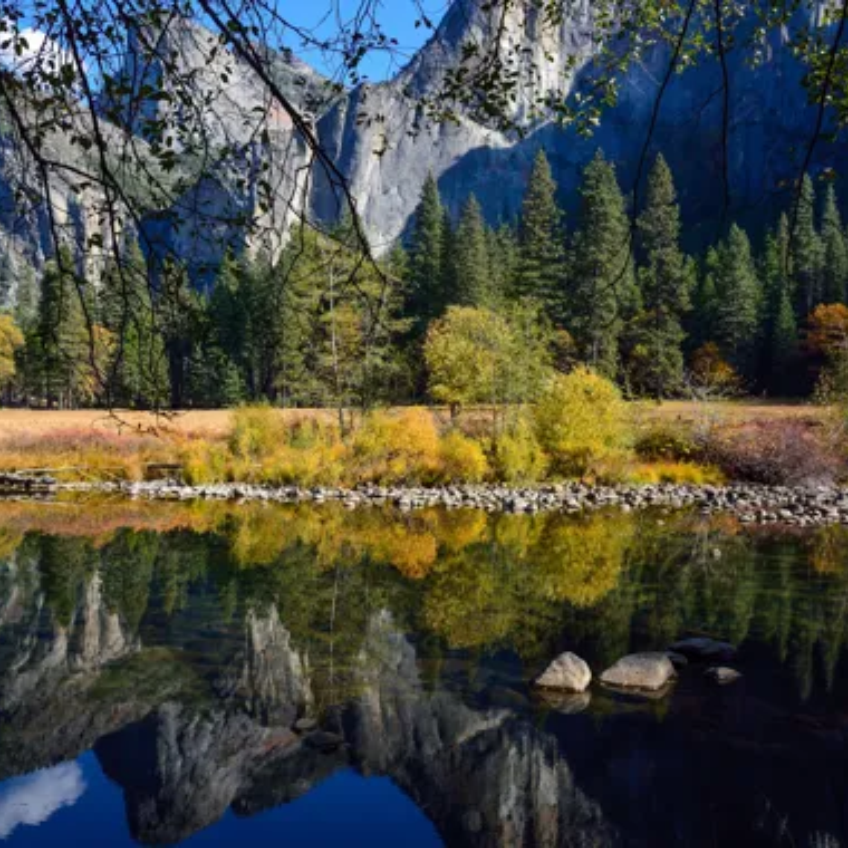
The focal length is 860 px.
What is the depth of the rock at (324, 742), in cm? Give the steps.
Opposite edges: (303, 737), (344, 746)
True size ≈ 34.6 cm
Apparent size = sqrt((344 - 303)^2 + (746 - 737)^2) = 42 px
Distance = focal length * true size / apparent size = 860 * 34.6 / 42 = 708.5 cm
